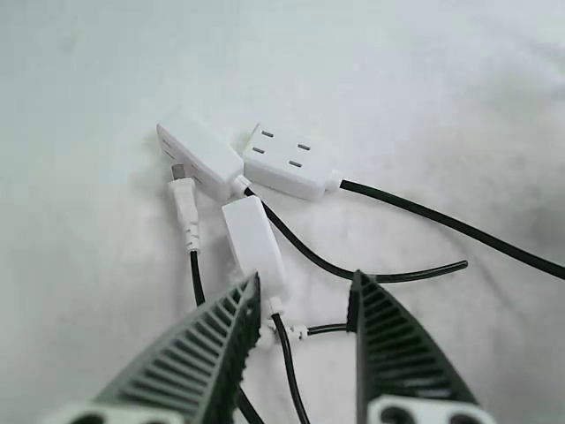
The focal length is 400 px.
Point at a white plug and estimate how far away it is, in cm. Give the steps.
Pixel: (285, 162)
Edges: (246, 148), (340, 181)
Span in the image = √((340 − 246)² + (181 − 148)²) = 100 px
True span ≈ 4.8 cm
Distance from the camera = focal length × true span / span in the image = 400 × 4.8 / 100 = 19.2 cm
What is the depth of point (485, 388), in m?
0.164
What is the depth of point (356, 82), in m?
0.231
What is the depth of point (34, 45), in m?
0.250
